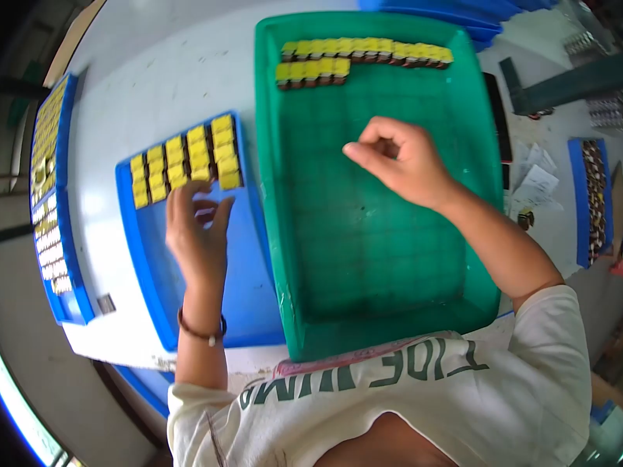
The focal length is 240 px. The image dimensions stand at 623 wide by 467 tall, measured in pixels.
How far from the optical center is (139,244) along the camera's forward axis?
1.034 ft

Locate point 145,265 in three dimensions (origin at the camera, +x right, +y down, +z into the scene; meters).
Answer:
(-0.270, 0.051, 0.318)

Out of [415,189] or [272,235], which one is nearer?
[415,189]

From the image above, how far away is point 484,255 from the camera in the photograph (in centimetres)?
22.1

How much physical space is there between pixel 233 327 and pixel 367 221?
0.257 metres

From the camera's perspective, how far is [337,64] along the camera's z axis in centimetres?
25.4

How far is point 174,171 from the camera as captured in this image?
27.5 centimetres

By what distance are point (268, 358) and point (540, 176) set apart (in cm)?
54.9

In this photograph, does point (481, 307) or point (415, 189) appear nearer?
point (415, 189)

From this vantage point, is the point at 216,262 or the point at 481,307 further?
the point at 481,307

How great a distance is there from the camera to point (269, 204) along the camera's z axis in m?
0.239

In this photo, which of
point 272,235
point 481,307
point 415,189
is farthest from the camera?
point 481,307

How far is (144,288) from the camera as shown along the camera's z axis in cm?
30.6

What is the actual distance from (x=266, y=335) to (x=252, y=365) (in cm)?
7.3

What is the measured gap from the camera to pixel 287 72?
0.258 metres

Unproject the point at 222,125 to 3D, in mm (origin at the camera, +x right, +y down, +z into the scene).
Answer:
(-113, -133, 265)

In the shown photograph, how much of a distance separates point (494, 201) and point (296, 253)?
0.273 m

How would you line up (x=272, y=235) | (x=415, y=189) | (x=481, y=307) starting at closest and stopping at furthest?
(x=415, y=189) → (x=272, y=235) → (x=481, y=307)

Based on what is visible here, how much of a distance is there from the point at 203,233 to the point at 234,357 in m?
0.247

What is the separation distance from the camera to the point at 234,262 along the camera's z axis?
330mm

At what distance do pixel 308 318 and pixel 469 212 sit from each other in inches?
9.90

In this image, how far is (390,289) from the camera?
12.87 inches

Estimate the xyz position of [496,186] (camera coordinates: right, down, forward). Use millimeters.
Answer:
(227, -60, 229)
